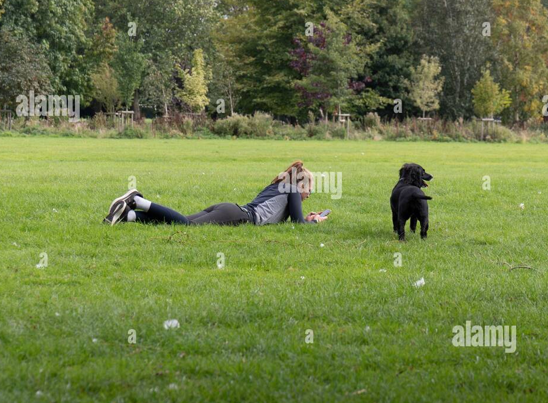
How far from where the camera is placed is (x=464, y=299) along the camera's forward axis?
634 centimetres

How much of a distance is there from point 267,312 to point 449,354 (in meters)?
1.58

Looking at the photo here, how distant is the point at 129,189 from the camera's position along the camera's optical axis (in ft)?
44.0

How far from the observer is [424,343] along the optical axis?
5143mm

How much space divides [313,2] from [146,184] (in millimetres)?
40058

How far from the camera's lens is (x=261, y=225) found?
10.3 meters

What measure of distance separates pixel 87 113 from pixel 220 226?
63509 mm

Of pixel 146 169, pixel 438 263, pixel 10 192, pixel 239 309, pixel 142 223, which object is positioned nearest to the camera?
pixel 239 309

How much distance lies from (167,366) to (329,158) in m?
19.3

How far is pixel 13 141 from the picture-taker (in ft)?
99.3

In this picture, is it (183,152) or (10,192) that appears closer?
(10,192)

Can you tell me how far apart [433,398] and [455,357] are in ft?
2.56

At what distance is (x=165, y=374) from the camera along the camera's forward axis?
448 cm

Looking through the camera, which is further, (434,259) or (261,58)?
(261,58)

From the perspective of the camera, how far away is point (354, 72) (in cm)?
4598

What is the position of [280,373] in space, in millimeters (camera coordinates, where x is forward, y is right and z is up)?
(4506, 41, -1038)

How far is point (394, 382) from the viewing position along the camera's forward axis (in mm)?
4375

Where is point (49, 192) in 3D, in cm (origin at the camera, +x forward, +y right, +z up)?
(1260, -372, 15)

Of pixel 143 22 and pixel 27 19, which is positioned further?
pixel 143 22

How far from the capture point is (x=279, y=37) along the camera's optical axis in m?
52.6

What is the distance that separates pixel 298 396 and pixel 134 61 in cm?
5434

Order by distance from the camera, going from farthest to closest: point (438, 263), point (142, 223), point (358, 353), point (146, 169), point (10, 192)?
point (146, 169), point (10, 192), point (142, 223), point (438, 263), point (358, 353)

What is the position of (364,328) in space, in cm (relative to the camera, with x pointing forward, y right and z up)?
(547, 67, -94)
